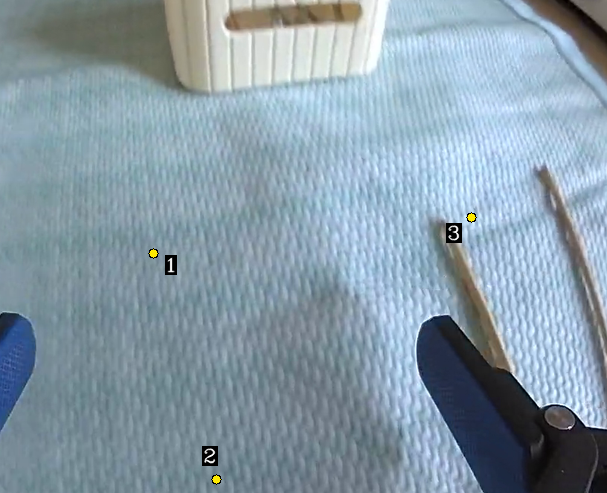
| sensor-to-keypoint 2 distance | 0.18 metres |
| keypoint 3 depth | 0.27 metres |
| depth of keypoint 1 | 0.24 metres |
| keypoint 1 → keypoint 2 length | 0.12 metres |
